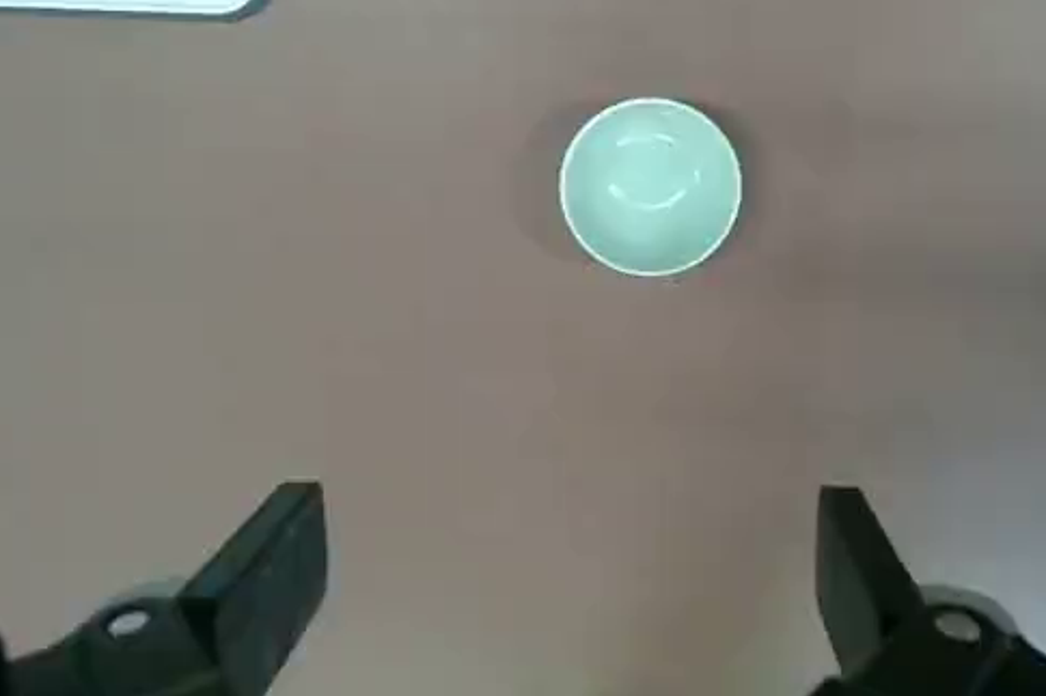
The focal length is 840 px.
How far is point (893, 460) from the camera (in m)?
0.649
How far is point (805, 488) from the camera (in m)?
0.658
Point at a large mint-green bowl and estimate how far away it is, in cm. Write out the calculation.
Pixel: (648, 173)
Opposite edges: (559, 187), (740, 187)
Apparent span = 740 − 559 = 181 px
Actual span ≈ 12.3 cm
Depth = focal length × actual span ÷ apparent span = 840 × 12.3 ÷ 181 = 57.1 cm
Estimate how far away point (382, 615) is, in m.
0.701
